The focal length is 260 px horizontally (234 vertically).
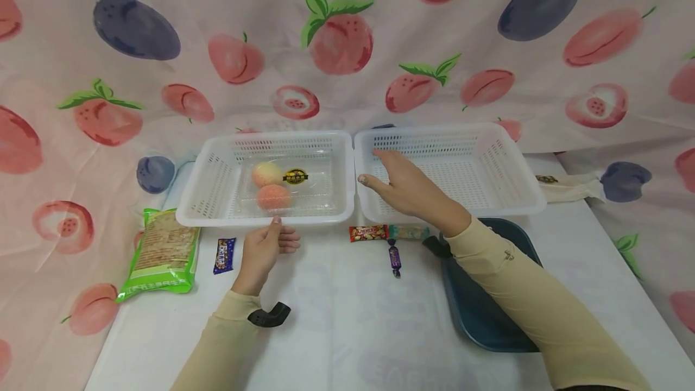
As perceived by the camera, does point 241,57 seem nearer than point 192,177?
Yes

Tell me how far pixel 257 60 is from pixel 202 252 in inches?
17.41

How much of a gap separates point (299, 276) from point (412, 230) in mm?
262

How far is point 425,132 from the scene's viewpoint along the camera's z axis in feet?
2.065

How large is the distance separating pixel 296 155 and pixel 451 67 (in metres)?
0.395

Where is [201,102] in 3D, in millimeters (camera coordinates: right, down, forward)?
(-291, -209, 524)

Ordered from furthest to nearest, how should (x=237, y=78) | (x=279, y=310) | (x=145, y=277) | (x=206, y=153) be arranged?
1. (x=206, y=153)
2. (x=145, y=277)
3. (x=237, y=78)
4. (x=279, y=310)

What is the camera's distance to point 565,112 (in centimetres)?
54.5

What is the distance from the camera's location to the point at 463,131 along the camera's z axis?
2.049ft

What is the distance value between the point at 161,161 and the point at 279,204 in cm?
33.9

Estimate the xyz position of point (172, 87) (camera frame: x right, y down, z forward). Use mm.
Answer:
(-337, -234, 506)

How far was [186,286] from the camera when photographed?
513mm

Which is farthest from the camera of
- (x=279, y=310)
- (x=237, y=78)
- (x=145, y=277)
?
(x=145, y=277)

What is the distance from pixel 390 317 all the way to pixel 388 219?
0.216m

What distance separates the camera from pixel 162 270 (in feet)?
1.703

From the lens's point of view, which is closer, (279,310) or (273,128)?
(279,310)

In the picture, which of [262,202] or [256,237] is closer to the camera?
[256,237]

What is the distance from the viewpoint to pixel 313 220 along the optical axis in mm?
503

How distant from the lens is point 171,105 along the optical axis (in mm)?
541

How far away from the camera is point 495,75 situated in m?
0.488

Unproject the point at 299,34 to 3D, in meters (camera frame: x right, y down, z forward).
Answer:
(-0.074, -0.287, 0.415)

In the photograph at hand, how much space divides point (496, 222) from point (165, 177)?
30.03 inches

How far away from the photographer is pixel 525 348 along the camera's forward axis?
0.381m
